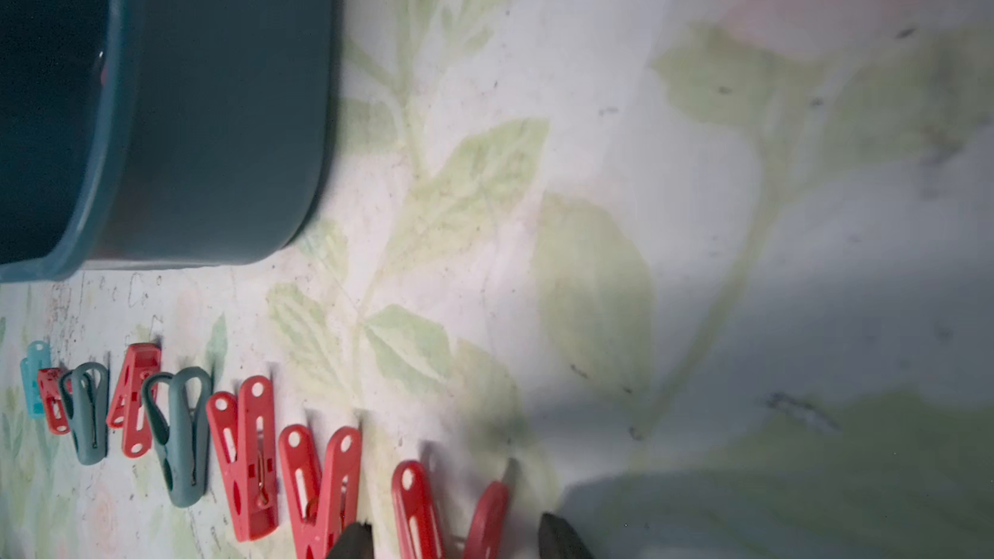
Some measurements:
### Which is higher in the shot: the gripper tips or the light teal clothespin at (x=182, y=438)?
the light teal clothespin at (x=182, y=438)

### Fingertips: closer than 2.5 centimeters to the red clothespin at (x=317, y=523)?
no

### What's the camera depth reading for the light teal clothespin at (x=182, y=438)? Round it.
around 18 centimeters

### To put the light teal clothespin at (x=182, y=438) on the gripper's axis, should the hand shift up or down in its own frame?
down

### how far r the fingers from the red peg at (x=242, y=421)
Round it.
around 10 centimeters

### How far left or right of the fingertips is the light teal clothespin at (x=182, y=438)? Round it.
12 centimeters to the left

